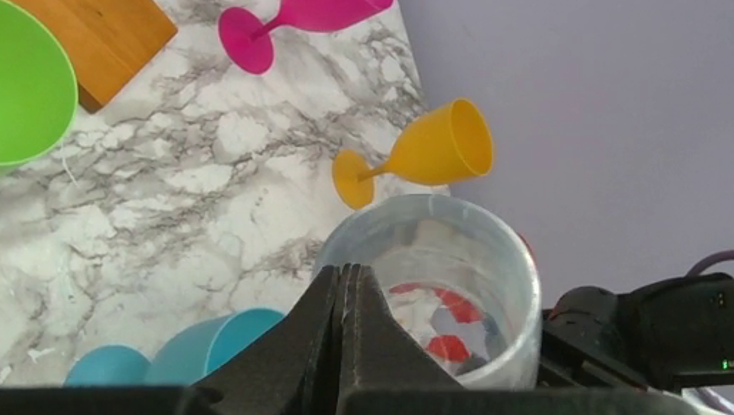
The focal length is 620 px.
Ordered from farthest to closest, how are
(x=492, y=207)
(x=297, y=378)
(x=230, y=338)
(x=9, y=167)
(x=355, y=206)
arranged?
(x=492, y=207)
(x=355, y=206)
(x=230, y=338)
(x=9, y=167)
(x=297, y=378)

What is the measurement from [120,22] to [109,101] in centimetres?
6.7

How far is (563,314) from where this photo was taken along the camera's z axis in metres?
0.394

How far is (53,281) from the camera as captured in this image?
0.435 metres

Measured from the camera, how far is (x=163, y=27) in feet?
1.776

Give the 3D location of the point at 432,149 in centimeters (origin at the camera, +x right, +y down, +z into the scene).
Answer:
(6.7, -6.0, 62.7)

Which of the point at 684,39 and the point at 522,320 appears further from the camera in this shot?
the point at 684,39

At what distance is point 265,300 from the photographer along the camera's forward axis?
58.4 cm

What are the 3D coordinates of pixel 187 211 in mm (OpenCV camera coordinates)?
(-157, 4, 540)

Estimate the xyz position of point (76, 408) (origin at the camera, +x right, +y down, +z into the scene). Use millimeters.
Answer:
(-15, 11, 33)

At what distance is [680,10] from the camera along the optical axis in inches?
29.60

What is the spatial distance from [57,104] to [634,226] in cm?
71.9

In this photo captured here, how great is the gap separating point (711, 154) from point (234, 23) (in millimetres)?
585

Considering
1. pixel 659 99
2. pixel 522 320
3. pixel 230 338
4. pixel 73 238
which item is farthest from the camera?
pixel 659 99

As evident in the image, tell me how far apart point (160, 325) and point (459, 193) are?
566 millimetres

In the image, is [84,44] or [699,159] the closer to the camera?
[84,44]

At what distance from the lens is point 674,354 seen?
36.9cm

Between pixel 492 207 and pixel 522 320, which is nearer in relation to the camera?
pixel 522 320

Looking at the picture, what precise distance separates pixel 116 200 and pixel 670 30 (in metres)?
0.675

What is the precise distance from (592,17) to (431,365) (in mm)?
834

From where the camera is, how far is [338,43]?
0.786 meters

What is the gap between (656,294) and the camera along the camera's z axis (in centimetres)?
38.4

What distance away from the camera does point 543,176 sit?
0.875 m
